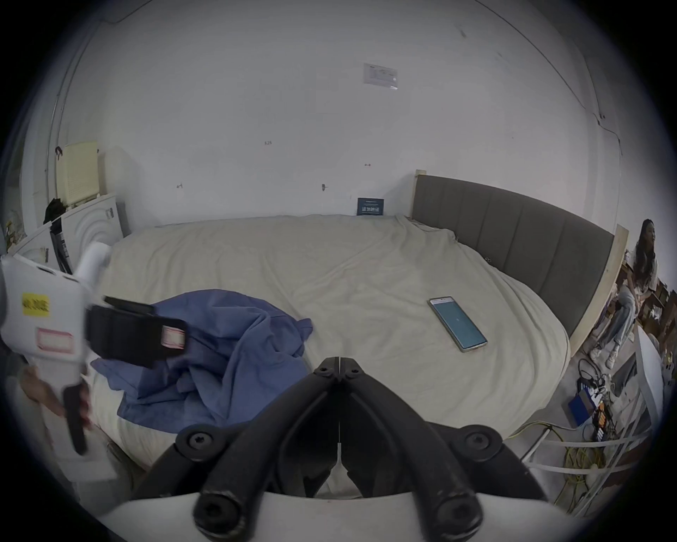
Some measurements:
Q1. Has pixel x=286, y=204 got more than 60 centimetres of space between it and the camera? Return a boolean.
A1. True

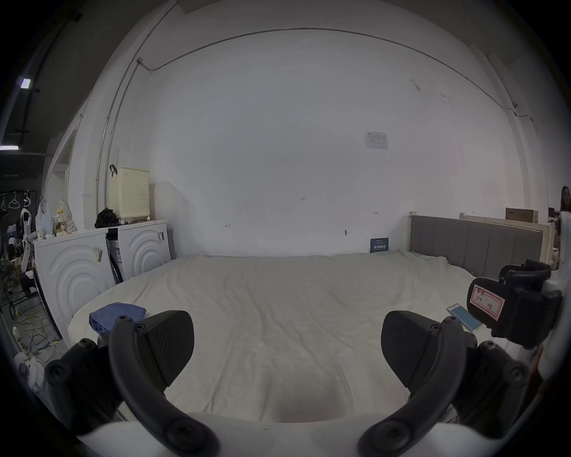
Q2. Has pixel x=137, y=238 got more than 210 centimetres of space between it and the camera? Return a boolean.
A2. False

